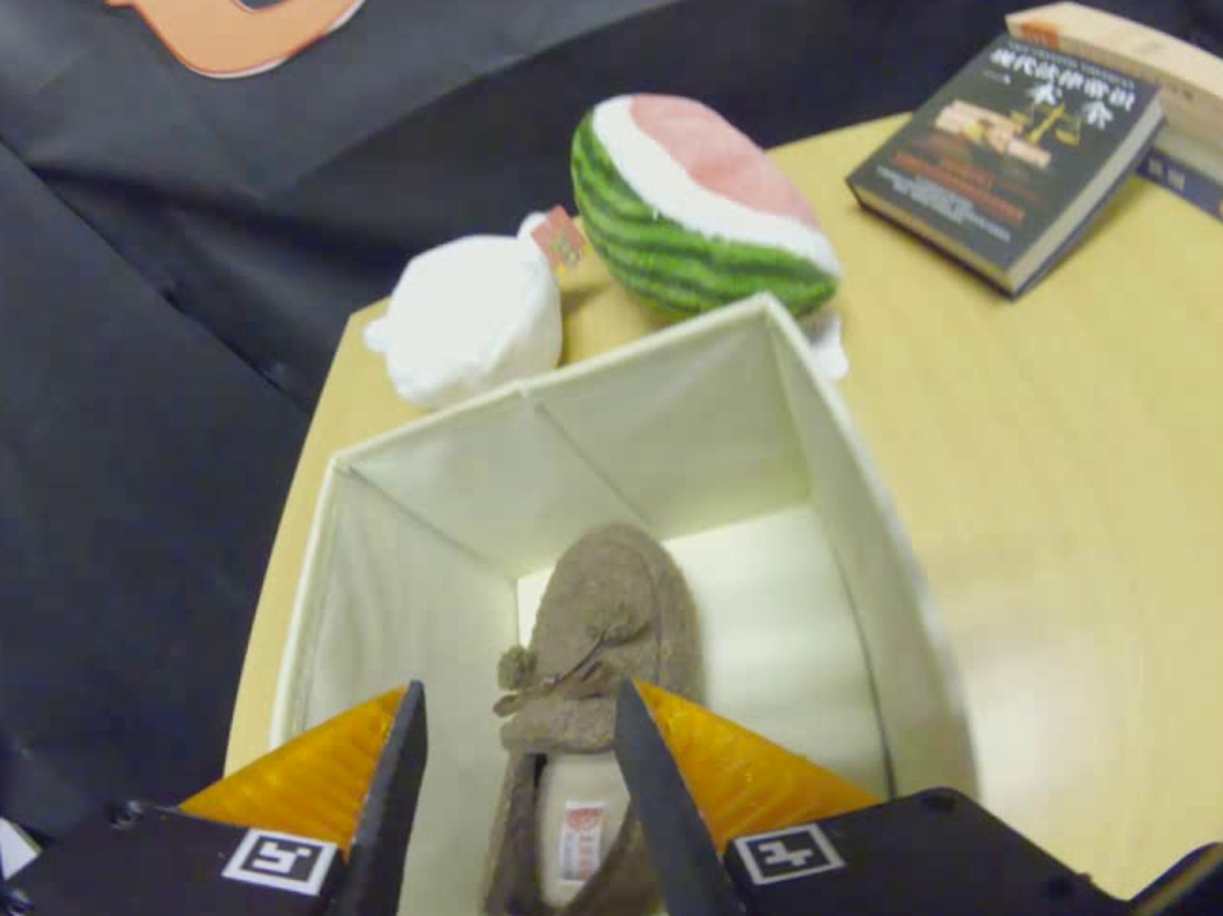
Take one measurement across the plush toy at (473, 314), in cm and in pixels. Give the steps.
True size ≈ 14.5 cm
Opposite edges: (375, 349), (558, 285)
Size in the image = √((558 - 375)² + (349 - 285)²) = 194 px
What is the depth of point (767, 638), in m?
0.26
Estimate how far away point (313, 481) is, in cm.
56.0
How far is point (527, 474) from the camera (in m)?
0.28
